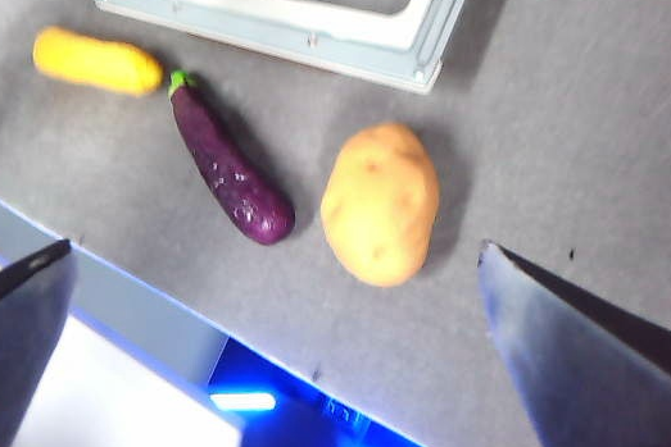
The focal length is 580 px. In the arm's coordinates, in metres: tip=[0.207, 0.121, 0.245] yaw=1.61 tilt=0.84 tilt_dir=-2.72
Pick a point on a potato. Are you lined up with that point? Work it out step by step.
Potato: at (381, 196)
Spot straight below the gripper: (432, 331)
Gap right in the picture ≈ -0.011 m
Gap up in the picture ≈ 0.064 m
Picture right, in the arm's axes = (cos(yaw), sin(yaw)) = (cos(1.61), sin(1.61)) = (-0.039, 0.999)
Picture up, in the arm's axes = (-sin(yaw), cos(yaw)) = (-0.999, -0.039)
Move = gap right · picture right + gap up · picture up = -0.011 · (-0.039, 0.999) + 0.064 · (-0.999, -0.039) = (-0.064, -0.013) m
New position = tip + move = (0.207, 0.121) + (-0.064, -0.013) = (0.143, 0.108) m
Length of the move = √((-0.064)² + (-0.013)²) = 0.065 m
Lined up (within 0.02 m)? 0.065 ≥ 0.02, so no
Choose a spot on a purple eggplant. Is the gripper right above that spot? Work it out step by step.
Purple eggplant: at (253, 203)
Spot straight below the gripper: (432, 331)
Gap right in the picture ≈ -0.099 m
Gap up in the picture ≈ 0.077 m
Picture right, in the arm's axes = (cos(yaw), sin(yaw)) = (cos(1.61), sin(1.61)) = (-0.039, 0.999)
Picture up, in the arm's axes = (-sin(yaw), cos(yaw)) = (-0.999, -0.039)
Move = gap right · picture right + gap up · picture up = -0.099 · (-0.039, 0.999) + 0.077 · (-0.999, -0.039) = (-0.073, -0.102) m
New position = tip + move = (0.207, 0.121) + (-0.073, -0.102) = (0.134, 0.019) m
Length of the move = √((-0.073)² + (-0.102)²) = 0.125 m
Lined up (within 0.02 m)? 0.125 ≥ 0.02, so no
